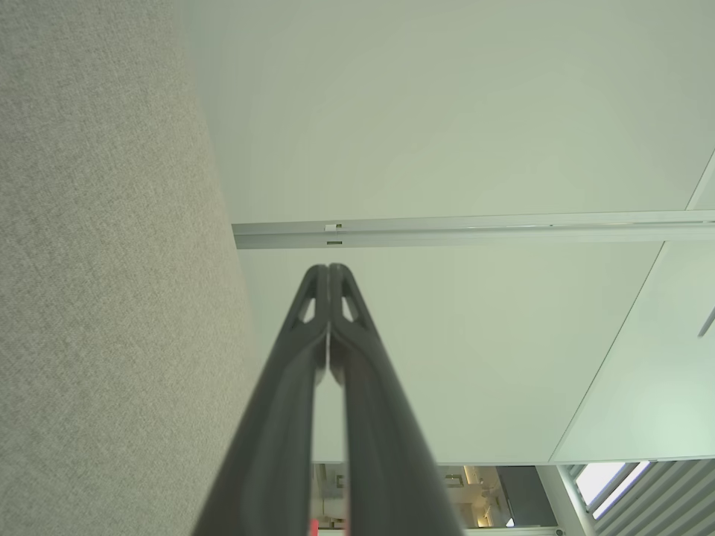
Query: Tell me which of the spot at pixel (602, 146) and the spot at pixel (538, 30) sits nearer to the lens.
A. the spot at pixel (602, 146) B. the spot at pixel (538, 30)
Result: B. the spot at pixel (538, 30)
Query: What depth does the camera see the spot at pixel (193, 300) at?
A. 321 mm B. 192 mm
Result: A. 321 mm
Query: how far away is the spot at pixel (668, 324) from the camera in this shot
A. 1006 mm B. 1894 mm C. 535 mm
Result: A. 1006 mm
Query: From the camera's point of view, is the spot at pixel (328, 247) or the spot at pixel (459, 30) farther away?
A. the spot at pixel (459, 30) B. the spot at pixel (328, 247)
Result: B. the spot at pixel (328, 247)
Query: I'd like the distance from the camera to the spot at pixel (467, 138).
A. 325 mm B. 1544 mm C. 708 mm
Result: C. 708 mm
